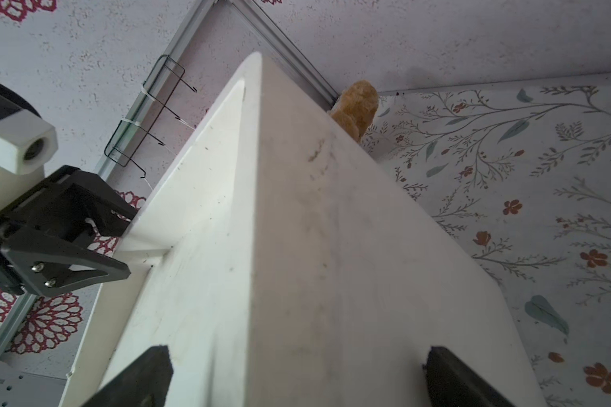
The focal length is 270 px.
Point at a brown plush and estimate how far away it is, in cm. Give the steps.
Pixel: (360, 110)
Edges: (340, 96), (373, 119)
Span in pixels = √((373 - 340)² + (119 - 96)²) = 40 px
Physical span ≈ 6.7 cm
Depth = focal length × physical span / span in pixels = 270 × 6.7 / 40 = 45.2 cm
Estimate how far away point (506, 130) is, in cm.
31.7
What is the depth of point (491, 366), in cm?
13.2
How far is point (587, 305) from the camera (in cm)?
20.4
